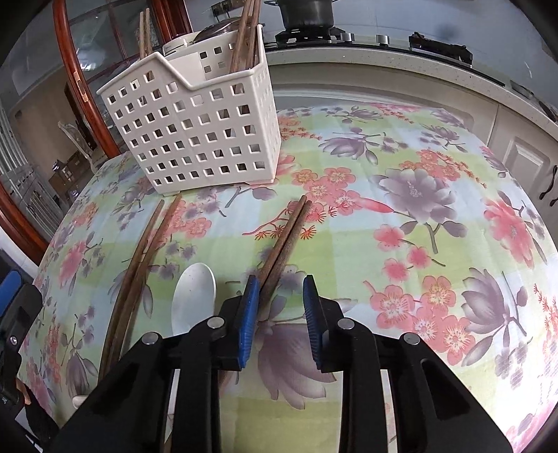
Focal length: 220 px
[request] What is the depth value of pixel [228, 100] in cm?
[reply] 14 centimetres
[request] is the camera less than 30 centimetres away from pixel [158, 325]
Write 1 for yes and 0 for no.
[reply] 1
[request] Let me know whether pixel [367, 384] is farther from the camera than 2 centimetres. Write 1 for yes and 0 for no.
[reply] 1
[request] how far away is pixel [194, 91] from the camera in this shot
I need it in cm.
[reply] 13 centimetres
